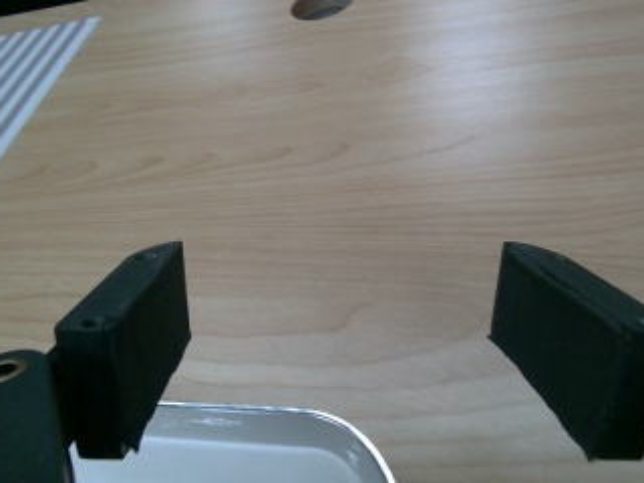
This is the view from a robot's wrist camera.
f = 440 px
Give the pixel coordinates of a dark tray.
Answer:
not visible
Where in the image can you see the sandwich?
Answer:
sandwich not found
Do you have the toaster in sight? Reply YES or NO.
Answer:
NO
How far does the tray located at column 262, row 447 lie from the point of view of this shot? I need it in centimeters. Spell it out.
Answer:
sixteen centimetres
